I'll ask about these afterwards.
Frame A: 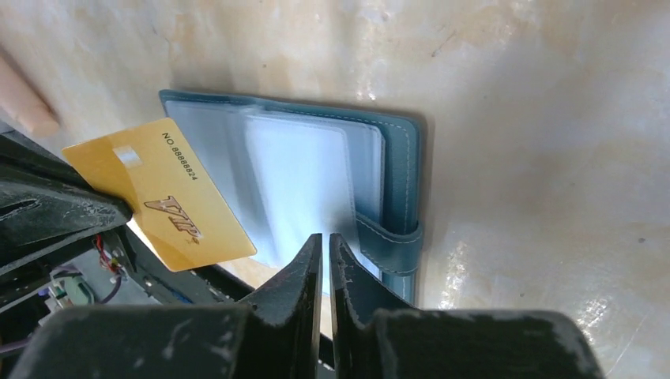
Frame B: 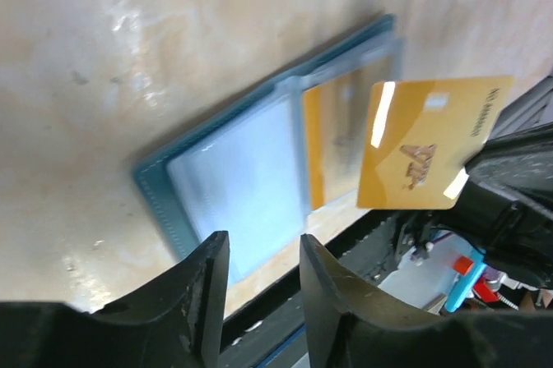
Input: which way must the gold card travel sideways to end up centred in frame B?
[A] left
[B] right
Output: A
